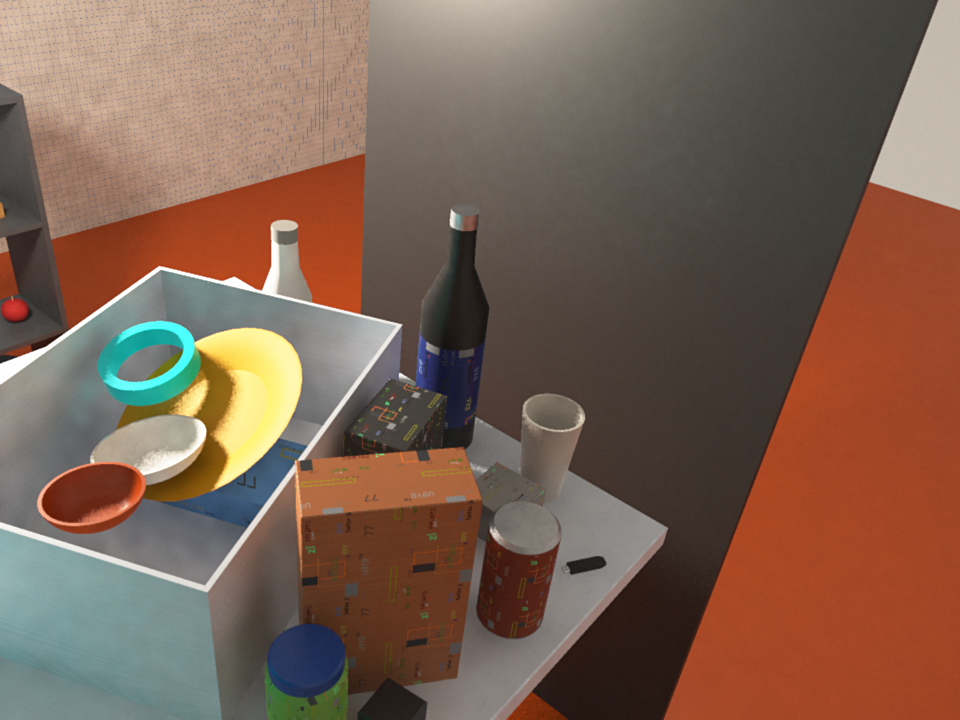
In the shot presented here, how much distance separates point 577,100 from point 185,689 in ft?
2.83

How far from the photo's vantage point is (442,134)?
131.0 cm

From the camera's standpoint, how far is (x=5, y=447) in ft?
2.56

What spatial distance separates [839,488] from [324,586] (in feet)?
6.94

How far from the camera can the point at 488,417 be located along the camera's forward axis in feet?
4.90

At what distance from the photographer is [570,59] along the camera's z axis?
1.12 metres

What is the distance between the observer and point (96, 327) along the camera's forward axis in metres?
0.87

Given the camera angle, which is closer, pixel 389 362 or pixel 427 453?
pixel 427 453

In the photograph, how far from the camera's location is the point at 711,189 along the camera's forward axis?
3.484 ft

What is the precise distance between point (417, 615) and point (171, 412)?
35.5 centimetres

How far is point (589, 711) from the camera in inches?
64.34

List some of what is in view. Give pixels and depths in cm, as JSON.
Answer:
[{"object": "jar", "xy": [307, 675], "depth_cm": 60.7}]

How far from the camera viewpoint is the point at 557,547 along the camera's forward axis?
739 mm

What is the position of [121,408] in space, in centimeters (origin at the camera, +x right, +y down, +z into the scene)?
(-41.1, 5.6, 95.0)

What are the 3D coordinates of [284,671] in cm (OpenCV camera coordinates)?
(-14.3, 22.8, 60.7)

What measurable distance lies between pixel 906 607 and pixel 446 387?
164.6 centimetres

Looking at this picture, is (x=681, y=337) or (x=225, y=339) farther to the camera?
(x=681, y=337)

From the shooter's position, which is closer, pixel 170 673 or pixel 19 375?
pixel 170 673
